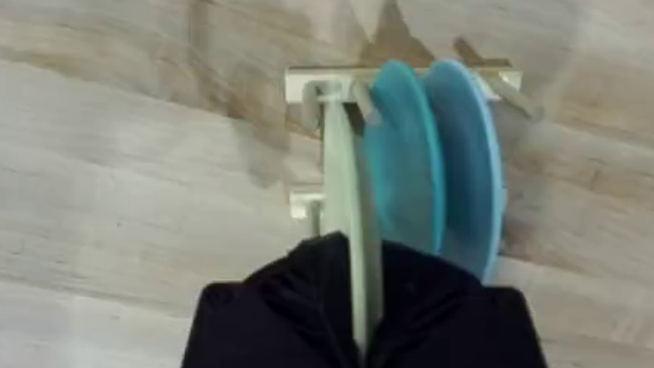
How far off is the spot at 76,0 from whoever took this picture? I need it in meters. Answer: 0.294 meters
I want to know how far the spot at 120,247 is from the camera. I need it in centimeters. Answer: 34.6 centimeters
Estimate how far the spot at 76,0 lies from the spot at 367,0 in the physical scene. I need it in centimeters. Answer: 14.6 centimeters
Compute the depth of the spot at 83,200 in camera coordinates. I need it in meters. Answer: 0.334 meters
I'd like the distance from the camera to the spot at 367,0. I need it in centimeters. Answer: 29.7 centimeters
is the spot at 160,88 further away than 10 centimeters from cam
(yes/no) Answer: Yes
